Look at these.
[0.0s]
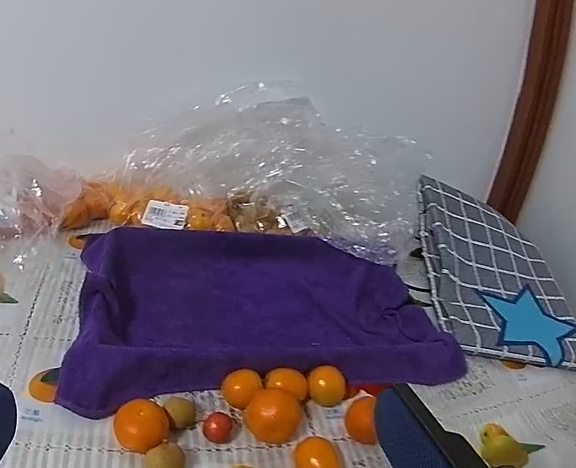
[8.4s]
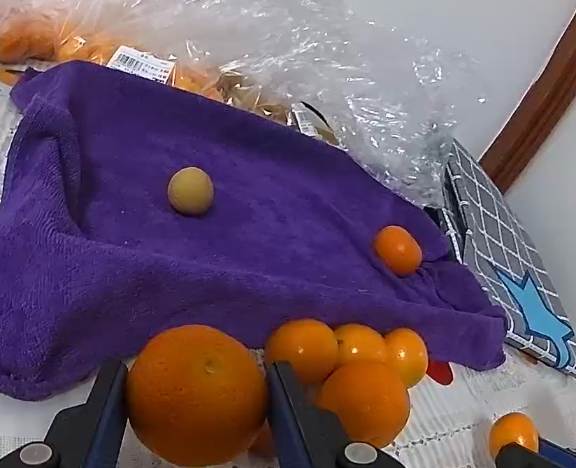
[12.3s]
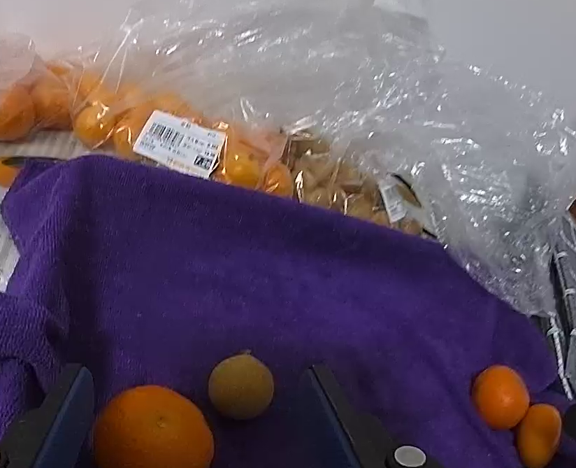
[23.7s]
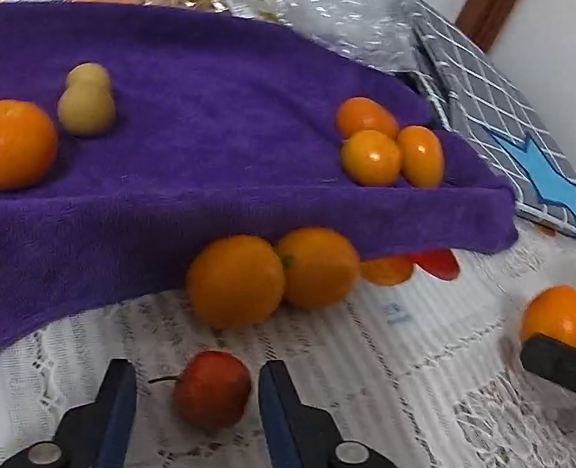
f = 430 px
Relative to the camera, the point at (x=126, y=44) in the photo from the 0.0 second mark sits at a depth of 0.53 meters.
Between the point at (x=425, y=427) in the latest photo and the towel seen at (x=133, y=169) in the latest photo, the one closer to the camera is the point at (x=425, y=427) in the latest photo.
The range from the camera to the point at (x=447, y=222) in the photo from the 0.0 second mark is 0.62 meters.
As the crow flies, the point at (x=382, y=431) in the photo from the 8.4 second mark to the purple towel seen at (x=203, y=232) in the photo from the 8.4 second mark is 0.14 meters.
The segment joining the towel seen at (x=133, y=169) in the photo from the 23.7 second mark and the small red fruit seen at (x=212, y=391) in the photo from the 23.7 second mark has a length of 0.11 meters.
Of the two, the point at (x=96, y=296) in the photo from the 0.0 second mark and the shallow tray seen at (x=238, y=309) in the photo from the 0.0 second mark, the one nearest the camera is the point at (x=96, y=296) in the photo from the 0.0 second mark.
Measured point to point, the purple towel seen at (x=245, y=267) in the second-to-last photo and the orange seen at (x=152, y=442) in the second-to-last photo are 0.14 meters apart.
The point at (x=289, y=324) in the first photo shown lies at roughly 0.44 meters from the camera.
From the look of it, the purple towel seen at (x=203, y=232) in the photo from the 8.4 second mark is 0.24 meters from the camera.
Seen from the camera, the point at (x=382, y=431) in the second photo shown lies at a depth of 0.16 meters.
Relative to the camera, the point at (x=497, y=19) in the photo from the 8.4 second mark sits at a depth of 0.57 meters.
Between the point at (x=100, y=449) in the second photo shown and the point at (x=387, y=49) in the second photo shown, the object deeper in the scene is the point at (x=387, y=49) in the second photo shown.
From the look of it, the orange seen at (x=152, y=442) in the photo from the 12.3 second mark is 0.12 meters from the camera.
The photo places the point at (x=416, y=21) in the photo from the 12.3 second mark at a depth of 0.37 meters.
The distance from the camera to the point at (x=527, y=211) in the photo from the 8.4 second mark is 0.71 meters.
